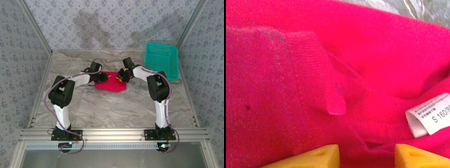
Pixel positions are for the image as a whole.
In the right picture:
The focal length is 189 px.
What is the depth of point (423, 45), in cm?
13.0
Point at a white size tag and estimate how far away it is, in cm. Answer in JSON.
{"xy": [436, 114], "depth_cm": 9.8}
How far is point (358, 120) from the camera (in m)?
0.098
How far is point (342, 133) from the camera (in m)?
0.087
